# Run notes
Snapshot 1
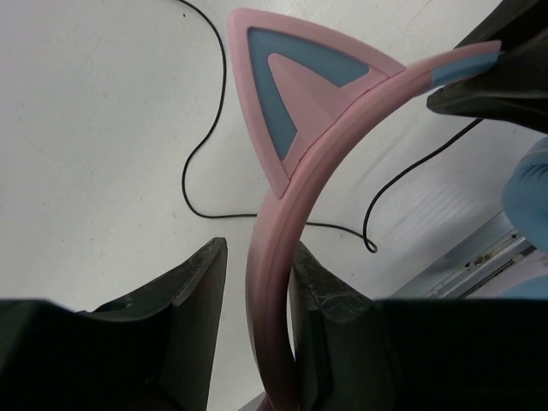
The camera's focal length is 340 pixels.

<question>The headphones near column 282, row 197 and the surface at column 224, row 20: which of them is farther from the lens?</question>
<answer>Probably the surface at column 224, row 20.</answer>
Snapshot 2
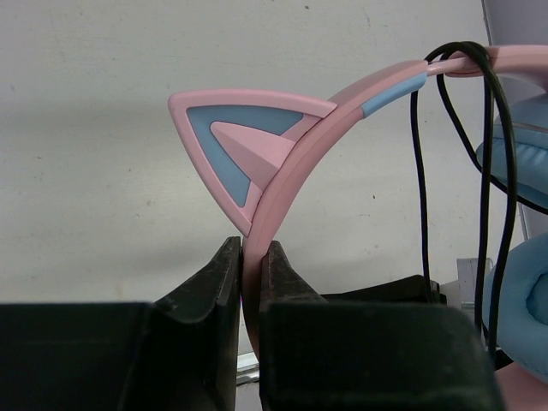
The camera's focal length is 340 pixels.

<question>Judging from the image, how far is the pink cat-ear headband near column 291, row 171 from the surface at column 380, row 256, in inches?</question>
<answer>I'd say 17.3 in.</answer>
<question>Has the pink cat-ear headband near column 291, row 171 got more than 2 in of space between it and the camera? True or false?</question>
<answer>True</answer>
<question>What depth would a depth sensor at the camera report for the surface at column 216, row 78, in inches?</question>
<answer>About 17.6 in.</answer>
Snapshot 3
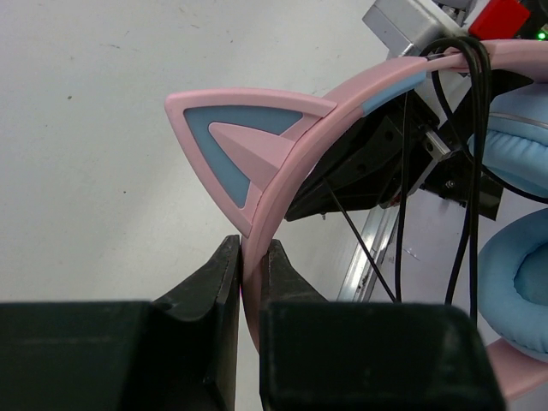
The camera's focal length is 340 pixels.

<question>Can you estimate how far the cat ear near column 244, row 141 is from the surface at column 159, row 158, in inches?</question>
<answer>Straight line: 16.1 in.</answer>
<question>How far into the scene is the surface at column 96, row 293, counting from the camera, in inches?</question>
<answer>Depth: 16.8 in.</answer>
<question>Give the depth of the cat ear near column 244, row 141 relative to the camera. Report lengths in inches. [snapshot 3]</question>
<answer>I'd say 4.2 in.</answer>
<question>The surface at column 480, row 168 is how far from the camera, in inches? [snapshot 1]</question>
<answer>Roughly 10.3 in.</answer>
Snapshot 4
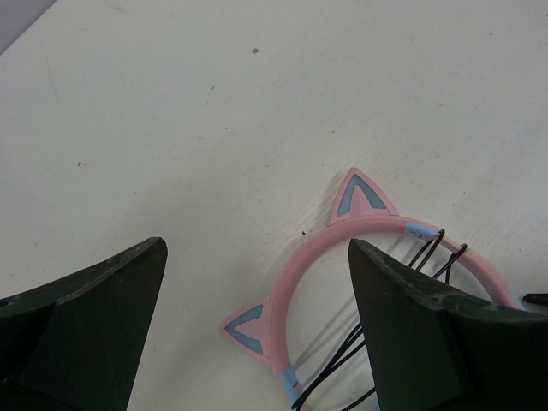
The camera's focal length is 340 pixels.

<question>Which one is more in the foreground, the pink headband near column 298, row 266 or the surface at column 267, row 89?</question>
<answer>The pink headband near column 298, row 266 is the nearer one.</answer>
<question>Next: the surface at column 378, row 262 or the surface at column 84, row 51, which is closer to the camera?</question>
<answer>I'd say the surface at column 378, row 262.</answer>
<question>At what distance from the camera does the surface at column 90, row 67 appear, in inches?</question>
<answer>I'd estimate 13.7 in.</answer>
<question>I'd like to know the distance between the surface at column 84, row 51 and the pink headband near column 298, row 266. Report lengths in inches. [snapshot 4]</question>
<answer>Best guess: 12.5 in.</answer>
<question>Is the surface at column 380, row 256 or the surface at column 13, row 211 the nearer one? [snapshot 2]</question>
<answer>The surface at column 13, row 211 sits closer.</answer>
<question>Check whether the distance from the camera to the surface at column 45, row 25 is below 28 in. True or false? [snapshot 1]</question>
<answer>True</answer>
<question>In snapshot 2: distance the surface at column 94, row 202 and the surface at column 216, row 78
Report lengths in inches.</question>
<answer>I'd say 8.7 in.</answer>
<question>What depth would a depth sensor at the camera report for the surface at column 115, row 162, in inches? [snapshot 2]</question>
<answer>Close to 15.6 in.</answer>
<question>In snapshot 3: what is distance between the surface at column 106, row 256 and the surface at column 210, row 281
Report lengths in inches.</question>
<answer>approx 15.8 in</answer>
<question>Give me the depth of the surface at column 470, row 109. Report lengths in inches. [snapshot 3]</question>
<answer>9.2 in, roughly.</answer>
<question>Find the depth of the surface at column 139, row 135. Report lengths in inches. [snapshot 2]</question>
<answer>It's about 16.0 in away.</answer>
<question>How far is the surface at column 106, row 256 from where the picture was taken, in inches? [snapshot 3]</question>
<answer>Maybe 17.4 in.</answer>
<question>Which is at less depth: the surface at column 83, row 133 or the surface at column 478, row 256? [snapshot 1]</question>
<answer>The nearer one is the surface at column 478, row 256.</answer>
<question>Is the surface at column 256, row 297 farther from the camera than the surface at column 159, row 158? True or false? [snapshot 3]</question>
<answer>False</answer>
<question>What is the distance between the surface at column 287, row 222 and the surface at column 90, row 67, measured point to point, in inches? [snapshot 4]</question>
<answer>Just about 10.4 in.</answer>
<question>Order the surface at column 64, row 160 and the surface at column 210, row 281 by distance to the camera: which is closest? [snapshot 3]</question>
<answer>The surface at column 210, row 281 is closer to the camera.</answer>
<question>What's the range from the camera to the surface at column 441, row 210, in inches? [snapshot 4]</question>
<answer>The depth is 11.2 in.</answer>
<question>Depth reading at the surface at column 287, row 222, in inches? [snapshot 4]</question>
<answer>It's roughly 11.7 in from the lens.</answer>
